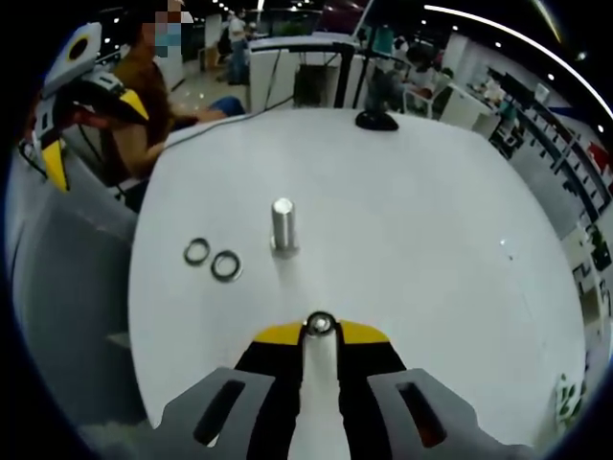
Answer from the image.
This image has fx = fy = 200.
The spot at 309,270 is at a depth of eight inches.
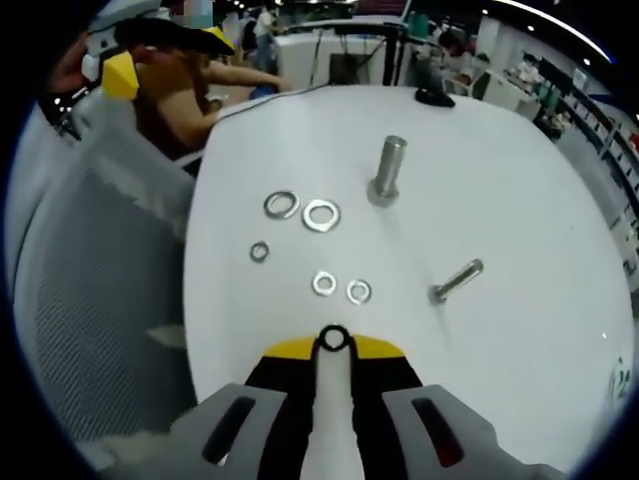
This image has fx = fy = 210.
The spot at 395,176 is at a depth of seven inches.
